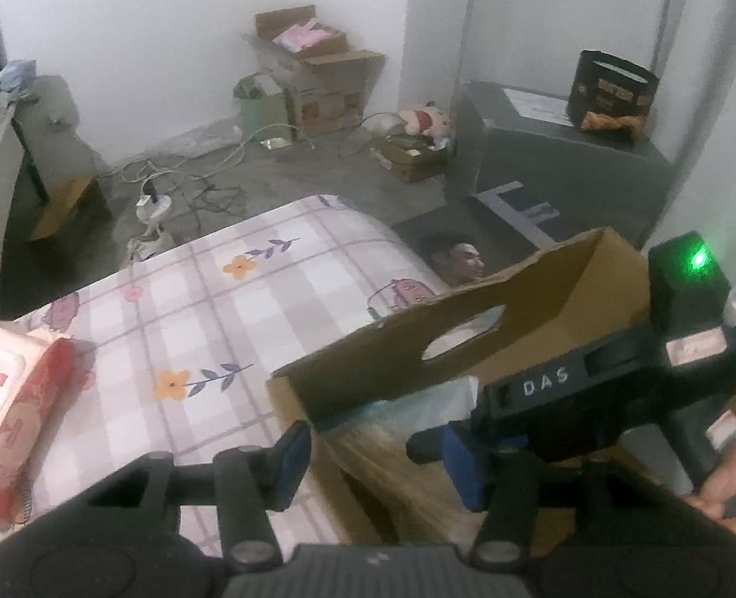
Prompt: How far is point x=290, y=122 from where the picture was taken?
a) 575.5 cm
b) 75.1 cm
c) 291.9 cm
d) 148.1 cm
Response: d)

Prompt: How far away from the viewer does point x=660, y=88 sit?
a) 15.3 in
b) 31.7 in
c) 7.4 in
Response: b)

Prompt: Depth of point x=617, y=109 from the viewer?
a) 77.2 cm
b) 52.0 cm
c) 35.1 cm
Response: a)

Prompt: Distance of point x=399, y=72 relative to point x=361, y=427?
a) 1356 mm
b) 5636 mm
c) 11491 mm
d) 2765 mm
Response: a)

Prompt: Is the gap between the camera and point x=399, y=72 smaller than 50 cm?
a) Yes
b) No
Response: b)

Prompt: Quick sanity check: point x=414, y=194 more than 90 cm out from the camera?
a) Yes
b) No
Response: a)

